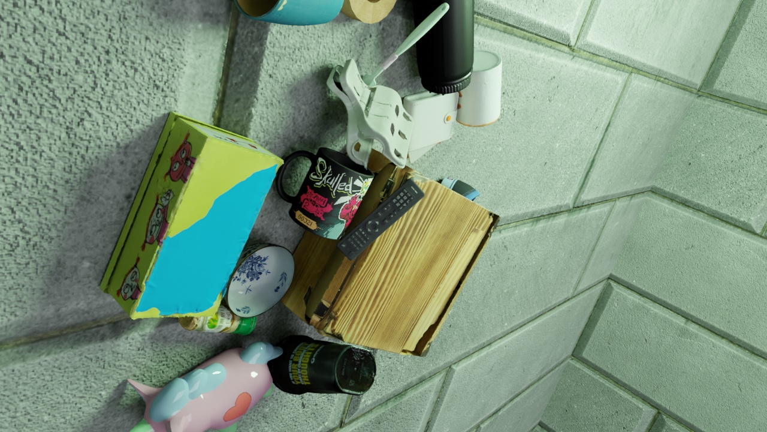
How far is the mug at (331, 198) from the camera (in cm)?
74.2
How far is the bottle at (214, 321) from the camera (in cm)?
75.5
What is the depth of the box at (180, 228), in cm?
63.4
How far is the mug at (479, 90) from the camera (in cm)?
94.1
